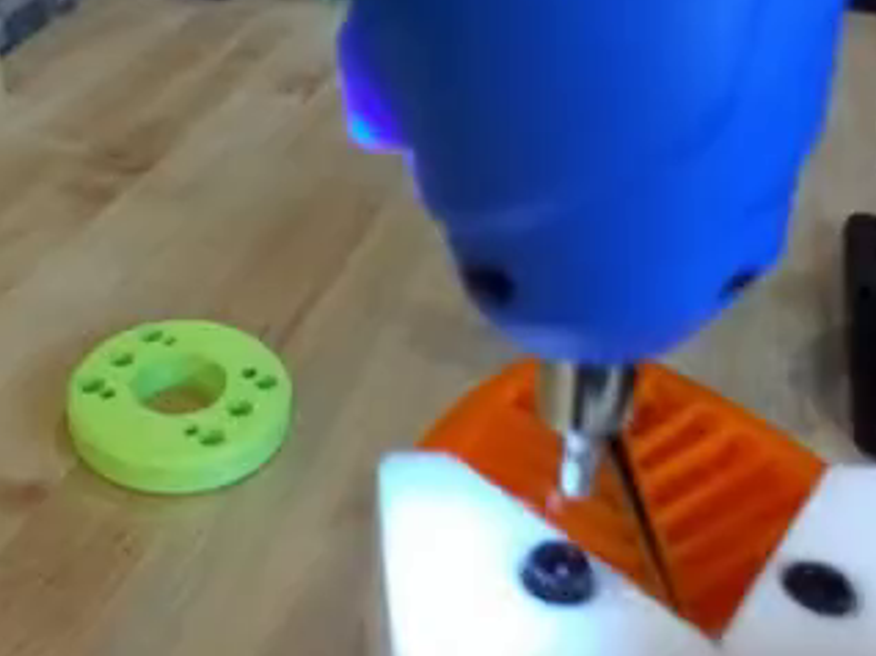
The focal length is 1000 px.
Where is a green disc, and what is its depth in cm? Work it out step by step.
Pixel: (177, 392)
Edges: (67, 406), (290, 406)
Apparent size = 290 − 67 = 223 px
Physical size ≈ 8.6 cm
Distance = focal length × physical size ÷ apparent size = 1000 × 8.6 ÷ 223 = 38.6 cm
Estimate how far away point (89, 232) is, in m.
0.52
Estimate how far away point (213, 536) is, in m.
0.36
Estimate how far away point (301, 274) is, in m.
0.50
